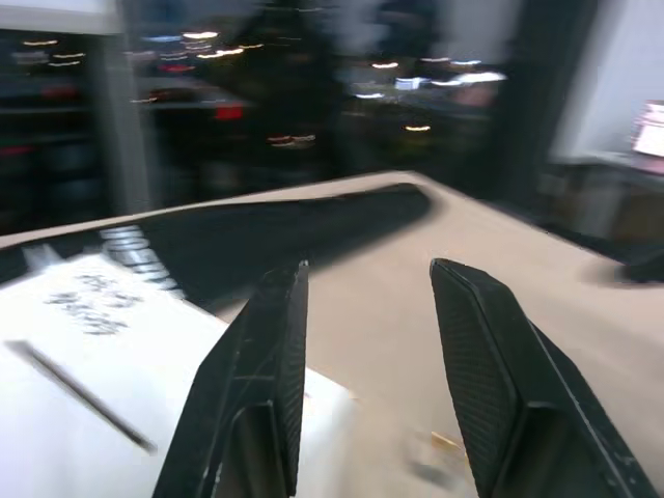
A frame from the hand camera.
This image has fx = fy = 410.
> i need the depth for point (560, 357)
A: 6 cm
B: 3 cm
A: 6 cm
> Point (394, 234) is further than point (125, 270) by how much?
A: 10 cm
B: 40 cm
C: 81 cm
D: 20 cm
B: 40 cm
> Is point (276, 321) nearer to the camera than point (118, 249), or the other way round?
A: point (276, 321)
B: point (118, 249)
A: point (276, 321)
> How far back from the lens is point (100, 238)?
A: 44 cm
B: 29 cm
A: 44 cm
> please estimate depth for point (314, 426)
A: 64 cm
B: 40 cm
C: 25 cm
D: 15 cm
D: 15 cm
